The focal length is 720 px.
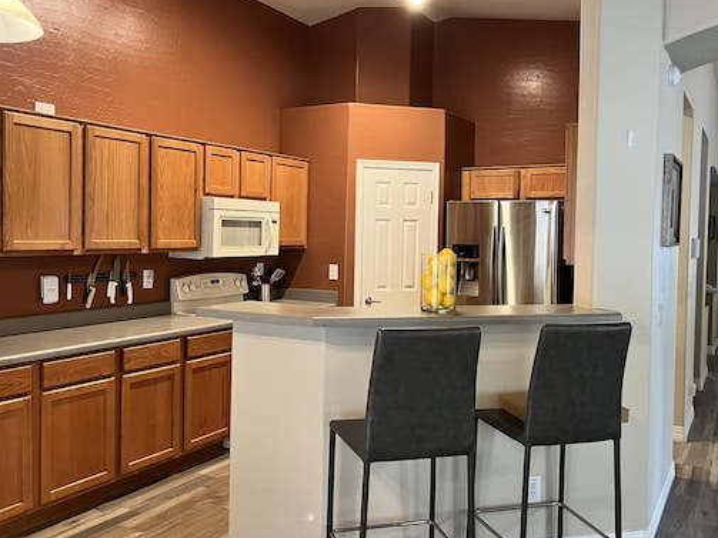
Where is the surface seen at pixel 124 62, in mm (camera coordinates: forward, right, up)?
(4510, -1471, 1302)

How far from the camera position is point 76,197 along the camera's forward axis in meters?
3.84

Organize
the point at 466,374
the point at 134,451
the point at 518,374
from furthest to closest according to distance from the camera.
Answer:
1. the point at 134,451
2. the point at 518,374
3. the point at 466,374

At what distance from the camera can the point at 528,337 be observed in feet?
10.4

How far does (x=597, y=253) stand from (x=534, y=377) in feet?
2.77

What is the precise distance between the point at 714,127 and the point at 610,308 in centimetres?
455

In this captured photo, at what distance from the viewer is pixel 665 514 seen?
379 centimetres

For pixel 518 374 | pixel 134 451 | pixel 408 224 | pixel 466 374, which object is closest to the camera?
pixel 466 374

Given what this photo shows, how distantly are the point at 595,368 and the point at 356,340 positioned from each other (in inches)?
36.7

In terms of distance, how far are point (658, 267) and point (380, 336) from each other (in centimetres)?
172

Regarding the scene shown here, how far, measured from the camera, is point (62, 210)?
3.77 meters

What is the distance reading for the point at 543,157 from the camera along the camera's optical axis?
607 centimetres

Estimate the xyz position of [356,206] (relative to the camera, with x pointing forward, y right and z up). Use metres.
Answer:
(5.73, -0.02, 0.50)

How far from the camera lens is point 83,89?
4.25 m

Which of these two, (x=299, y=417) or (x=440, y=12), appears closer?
(x=299, y=417)

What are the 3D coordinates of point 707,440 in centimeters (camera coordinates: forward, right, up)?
(519, 251, -123)

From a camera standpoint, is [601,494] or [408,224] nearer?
[601,494]

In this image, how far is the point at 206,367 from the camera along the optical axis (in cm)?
438

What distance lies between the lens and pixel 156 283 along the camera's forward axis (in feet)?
15.8

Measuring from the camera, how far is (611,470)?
327cm

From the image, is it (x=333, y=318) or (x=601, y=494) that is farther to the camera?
(x=601, y=494)

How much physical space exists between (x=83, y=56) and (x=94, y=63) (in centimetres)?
9

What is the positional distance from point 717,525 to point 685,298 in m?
1.77
